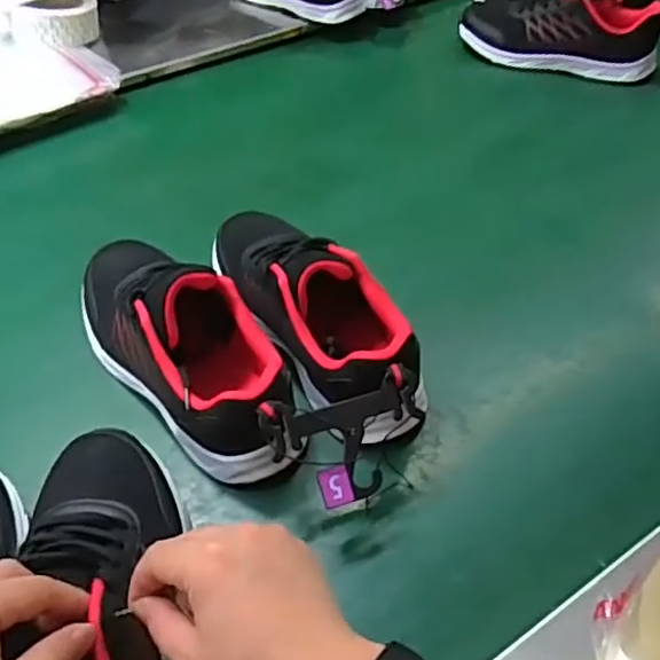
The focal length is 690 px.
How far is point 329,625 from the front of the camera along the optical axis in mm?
291

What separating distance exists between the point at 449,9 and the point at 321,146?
0.38 meters

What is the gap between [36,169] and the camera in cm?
73.8

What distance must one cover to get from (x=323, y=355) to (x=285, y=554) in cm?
18.3

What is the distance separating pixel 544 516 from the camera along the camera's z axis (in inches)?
17.65

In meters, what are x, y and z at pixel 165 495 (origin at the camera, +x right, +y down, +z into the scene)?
(-0.104, 0.105, 0.436)

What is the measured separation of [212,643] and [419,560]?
18.9 centimetres

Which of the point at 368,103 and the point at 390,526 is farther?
the point at 368,103

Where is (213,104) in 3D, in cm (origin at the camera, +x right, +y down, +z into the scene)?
(-13.9, -26.9, 82.2)

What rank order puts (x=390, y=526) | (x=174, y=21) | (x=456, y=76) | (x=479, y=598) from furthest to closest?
(x=174, y=21) > (x=456, y=76) > (x=390, y=526) > (x=479, y=598)

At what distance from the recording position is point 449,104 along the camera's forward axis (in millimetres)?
818

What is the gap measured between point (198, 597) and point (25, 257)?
46.6 cm

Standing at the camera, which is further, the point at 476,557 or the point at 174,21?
the point at 174,21

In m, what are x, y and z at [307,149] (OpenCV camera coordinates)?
(-0.026, -0.207, 0.789)

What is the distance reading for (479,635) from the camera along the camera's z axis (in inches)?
15.55

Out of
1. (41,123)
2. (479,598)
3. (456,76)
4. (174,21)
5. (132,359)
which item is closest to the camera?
(479,598)

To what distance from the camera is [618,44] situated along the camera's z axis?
825mm

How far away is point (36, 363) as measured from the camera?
1.863 ft

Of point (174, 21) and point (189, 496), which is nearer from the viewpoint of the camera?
point (189, 496)

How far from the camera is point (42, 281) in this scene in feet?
2.07

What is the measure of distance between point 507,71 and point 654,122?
7.34 inches

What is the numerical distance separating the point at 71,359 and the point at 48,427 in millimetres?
66

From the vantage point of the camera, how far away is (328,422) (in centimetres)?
43.4
